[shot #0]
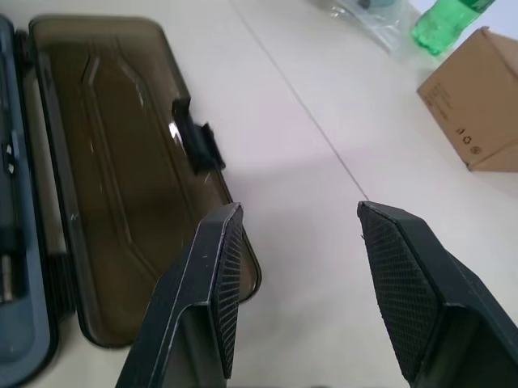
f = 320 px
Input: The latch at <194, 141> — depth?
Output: 18.1 centimeters
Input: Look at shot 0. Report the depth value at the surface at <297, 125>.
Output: 25.1 centimeters
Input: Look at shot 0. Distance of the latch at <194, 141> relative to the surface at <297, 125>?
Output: 10.0 centimeters
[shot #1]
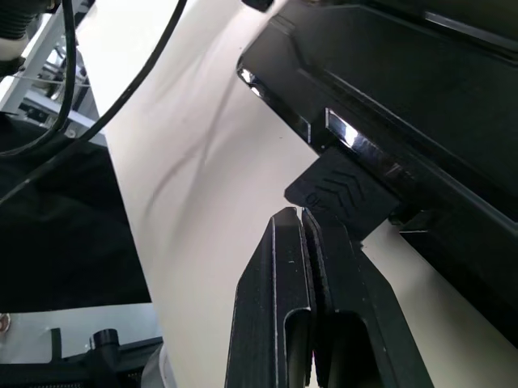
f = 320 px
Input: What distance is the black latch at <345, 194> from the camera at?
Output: 9.0 centimeters
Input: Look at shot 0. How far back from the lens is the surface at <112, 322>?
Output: 13.1 centimeters
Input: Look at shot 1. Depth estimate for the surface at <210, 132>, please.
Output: 19.0 centimeters
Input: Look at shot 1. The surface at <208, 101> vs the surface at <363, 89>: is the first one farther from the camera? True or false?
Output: true
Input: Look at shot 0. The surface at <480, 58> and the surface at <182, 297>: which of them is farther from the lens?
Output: the surface at <480, 58>
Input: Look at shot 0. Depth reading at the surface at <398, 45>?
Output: 42.1 centimeters
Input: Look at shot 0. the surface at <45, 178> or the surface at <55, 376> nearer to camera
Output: the surface at <55, 376>
